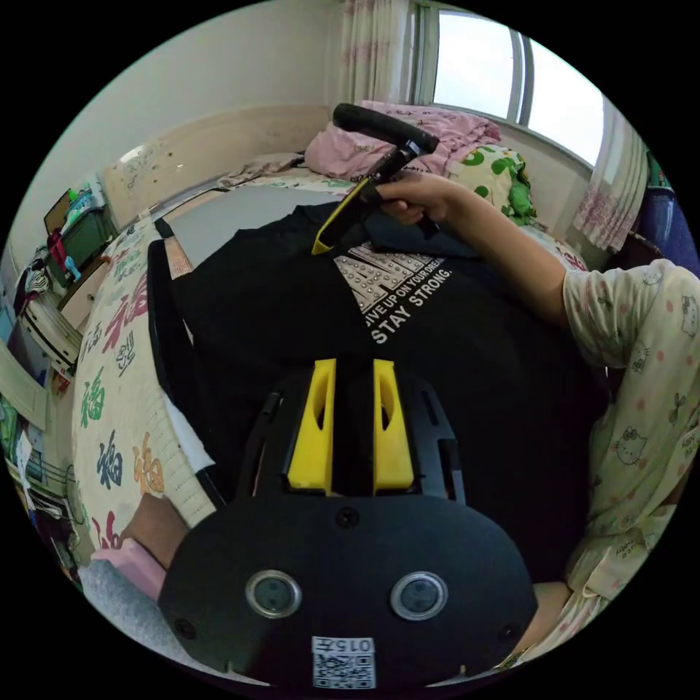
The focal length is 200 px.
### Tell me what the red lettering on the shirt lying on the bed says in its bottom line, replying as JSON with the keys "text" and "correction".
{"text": "STAY STRONG.", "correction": "The lettering is white or pale, not red."}

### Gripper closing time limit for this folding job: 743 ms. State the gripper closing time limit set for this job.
743 ms

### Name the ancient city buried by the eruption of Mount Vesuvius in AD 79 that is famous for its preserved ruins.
Pompeii

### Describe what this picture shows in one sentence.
A person in patterned, light-coloured clothes holds a black and yellow tool over a dark printed shirt spread on a bed, with a black gripper with yellow jaws in the foreground.

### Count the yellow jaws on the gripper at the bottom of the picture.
Two

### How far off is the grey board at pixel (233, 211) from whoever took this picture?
around 62.1 centimetres

